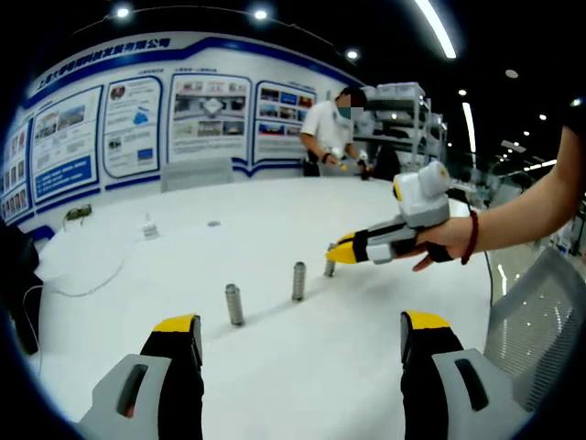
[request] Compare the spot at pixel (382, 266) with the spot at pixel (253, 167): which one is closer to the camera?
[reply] the spot at pixel (382, 266)
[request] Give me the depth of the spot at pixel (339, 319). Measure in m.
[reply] 0.22 meters
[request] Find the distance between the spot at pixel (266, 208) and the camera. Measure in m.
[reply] 0.63 meters
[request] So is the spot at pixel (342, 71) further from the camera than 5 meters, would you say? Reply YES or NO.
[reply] NO
